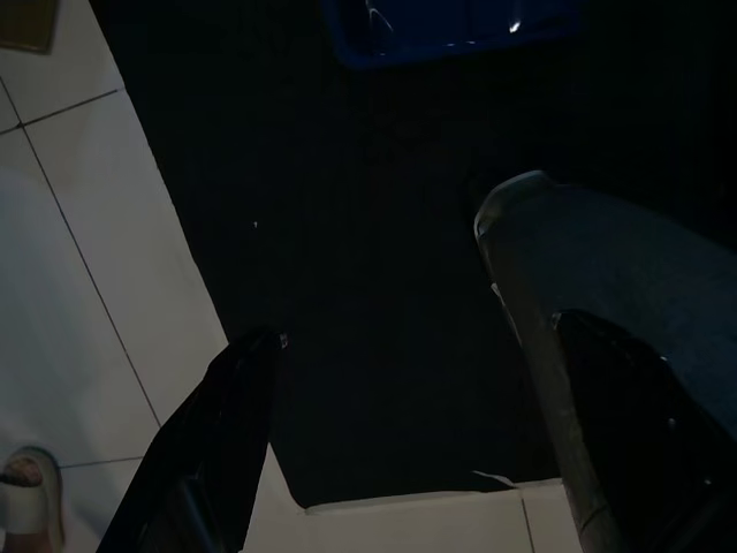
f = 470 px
Need the closer of the point at (51,224) and the point at (63,33) to the camera. -> Closer: the point at (63,33)
I'm wondering how far the point at (420,134) is from the point at (62,25). -> Roughly 19.6 inches in a straight line.
How distant is the point at (51,224) from the point at (335,254)? -> Estimated: 18.3 inches.
Estimate the distance that separates the point at (158,202) and the point at (63,33). -> They're about 9.6 inches apart.
Depth of the point at (420,134) from the viewer? -> Around 22.6 inches.
Give me the depth of the point at (437,186). -> The depth is 23.2 inches.
